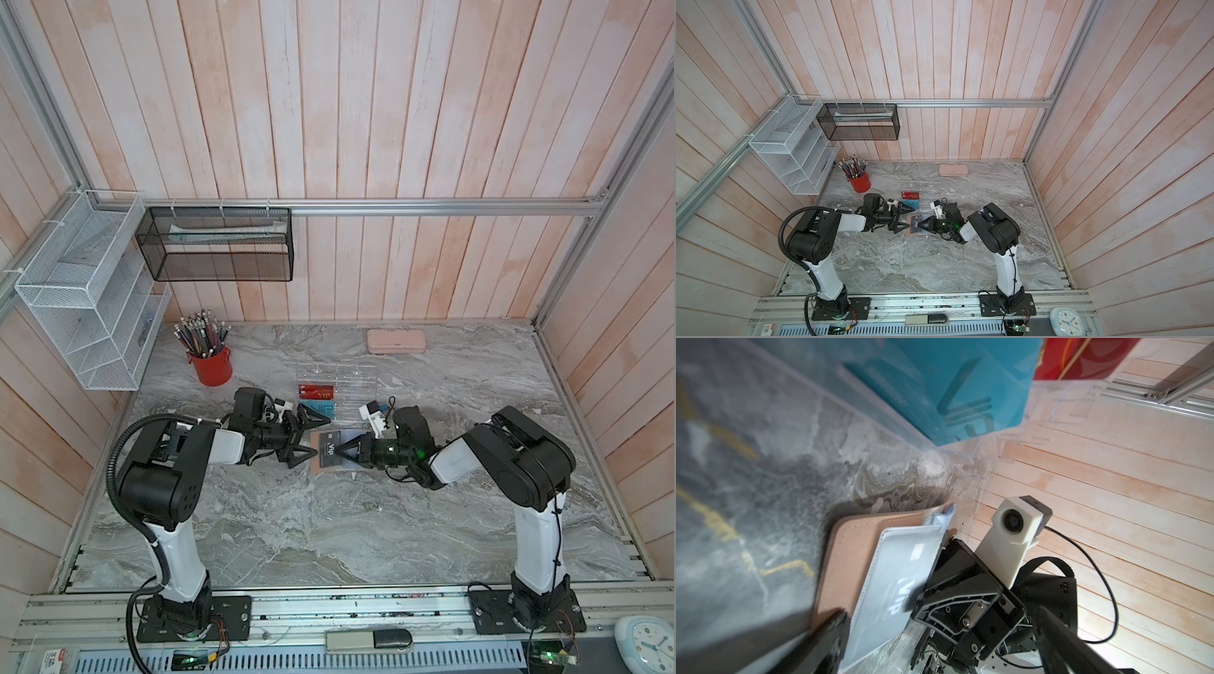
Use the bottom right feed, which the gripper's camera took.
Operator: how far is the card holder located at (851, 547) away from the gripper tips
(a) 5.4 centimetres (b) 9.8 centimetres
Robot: (a)
